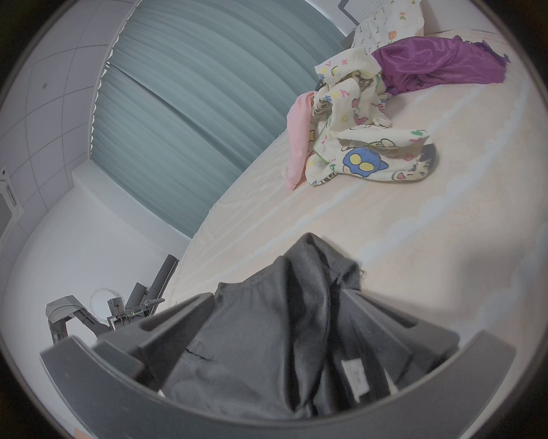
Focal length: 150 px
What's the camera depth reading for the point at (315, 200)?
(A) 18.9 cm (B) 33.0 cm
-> A
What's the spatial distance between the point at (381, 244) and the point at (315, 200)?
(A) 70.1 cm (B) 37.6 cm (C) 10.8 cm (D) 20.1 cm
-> C
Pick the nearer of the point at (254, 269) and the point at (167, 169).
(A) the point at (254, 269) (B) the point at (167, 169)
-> A
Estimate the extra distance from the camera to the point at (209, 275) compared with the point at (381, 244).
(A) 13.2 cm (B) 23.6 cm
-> B
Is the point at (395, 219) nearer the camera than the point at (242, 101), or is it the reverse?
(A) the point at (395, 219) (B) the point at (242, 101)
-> A
